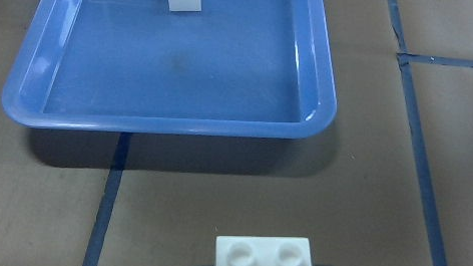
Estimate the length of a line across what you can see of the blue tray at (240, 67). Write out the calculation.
True size: about 26.5 cm
Opposite edges: (36, 12), (325, 23)
Size in the image = sqrt((325 - 36)^2 + (23 - 12)^2) = 289 px
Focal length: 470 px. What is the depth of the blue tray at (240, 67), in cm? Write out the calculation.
Depth = focal length * true size / size in the image = 470 * 26.5 / 289 = 43.1 cm
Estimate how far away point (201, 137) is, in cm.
38.0
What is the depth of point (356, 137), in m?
0.384
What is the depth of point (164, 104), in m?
0.401
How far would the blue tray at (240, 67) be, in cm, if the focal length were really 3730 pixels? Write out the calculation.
Depth = focal length * true size / size in the image = 3730 * 26.5 / 289 = 342.0 cm
